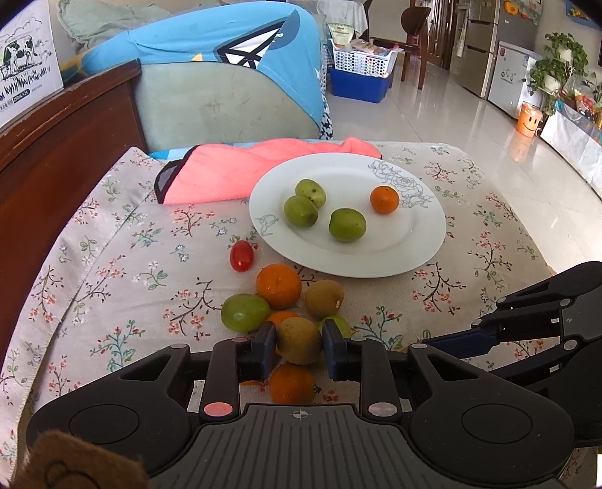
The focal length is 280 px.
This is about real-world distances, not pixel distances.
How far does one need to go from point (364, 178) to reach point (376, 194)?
0.064 metres

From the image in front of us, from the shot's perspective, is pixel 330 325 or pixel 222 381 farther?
pixel 330 325

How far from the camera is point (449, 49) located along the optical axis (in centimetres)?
287.1

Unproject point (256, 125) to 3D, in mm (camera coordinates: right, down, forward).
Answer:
(-73, -221, 417)

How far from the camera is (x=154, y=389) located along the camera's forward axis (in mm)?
64

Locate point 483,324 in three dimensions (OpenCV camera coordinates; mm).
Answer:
(112, 40, 144)

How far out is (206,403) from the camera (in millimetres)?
64

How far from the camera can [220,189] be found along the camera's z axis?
299mm

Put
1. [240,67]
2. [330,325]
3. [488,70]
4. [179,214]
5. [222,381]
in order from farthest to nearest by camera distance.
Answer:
[488,70] → [240,67] → [179,214] → [330,325] → [222,381]

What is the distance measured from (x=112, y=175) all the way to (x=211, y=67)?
21.6 centimetres

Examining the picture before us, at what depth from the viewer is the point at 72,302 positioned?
21.1 centimetres

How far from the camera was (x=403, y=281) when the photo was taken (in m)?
0.224

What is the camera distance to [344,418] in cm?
5.7

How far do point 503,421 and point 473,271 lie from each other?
0.222m

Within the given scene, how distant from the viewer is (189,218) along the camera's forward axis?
28.8 cm

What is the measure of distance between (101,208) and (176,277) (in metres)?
0.158

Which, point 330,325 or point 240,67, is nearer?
point 330,325

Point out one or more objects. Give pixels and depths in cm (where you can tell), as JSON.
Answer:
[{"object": "red cherry tomato", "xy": [242, 256], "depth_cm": 22.9}, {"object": "brown kiwi", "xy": [298, 340], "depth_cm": 14.5}, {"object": "small orange", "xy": [384, 199], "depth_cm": 26.5}, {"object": "pink towel", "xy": [245, 173], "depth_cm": 31.0}, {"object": "white plate", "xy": [414, 260], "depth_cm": 22.7}, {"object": "dark wooden board", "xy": [57, 158]}]
